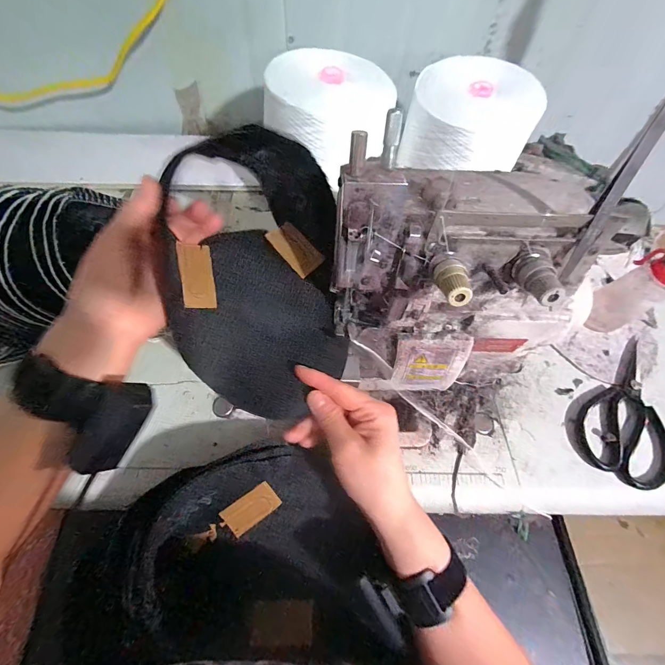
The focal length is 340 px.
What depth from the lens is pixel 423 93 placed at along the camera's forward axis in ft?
1.376

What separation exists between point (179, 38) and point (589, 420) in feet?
2.607

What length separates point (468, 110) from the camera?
0.416 m

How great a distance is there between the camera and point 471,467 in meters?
0.378

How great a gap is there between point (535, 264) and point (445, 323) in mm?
99

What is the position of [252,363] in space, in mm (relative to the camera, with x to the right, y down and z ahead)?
(-77, 30, 315)

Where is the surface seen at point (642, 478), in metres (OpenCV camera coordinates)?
(0.340, 0.161, 0.380)

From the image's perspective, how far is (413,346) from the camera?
0.335 metres

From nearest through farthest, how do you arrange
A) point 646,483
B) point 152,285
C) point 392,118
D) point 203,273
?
point 392,118 < point 152,285 < point 203,273 < point 646,483

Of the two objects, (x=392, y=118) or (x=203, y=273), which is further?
(x=203, y=273)

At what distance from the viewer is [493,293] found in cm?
30.0

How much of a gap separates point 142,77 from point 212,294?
0.540 meters

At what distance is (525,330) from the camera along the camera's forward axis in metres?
0.344

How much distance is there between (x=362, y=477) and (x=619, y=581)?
2.004 feet

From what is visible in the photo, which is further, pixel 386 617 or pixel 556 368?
pixel 556 368

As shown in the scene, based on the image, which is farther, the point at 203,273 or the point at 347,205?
the point at 203,273

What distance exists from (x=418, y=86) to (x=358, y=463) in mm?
447

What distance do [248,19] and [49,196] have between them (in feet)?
1.348

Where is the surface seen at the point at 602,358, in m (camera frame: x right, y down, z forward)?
(0.346, 0.035, 0.445)

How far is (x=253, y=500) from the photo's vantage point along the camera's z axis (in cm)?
32.7

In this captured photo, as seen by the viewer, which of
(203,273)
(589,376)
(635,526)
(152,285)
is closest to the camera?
(152,285)

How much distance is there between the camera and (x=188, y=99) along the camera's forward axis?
0.609m

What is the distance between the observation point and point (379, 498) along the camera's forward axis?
25.6cm
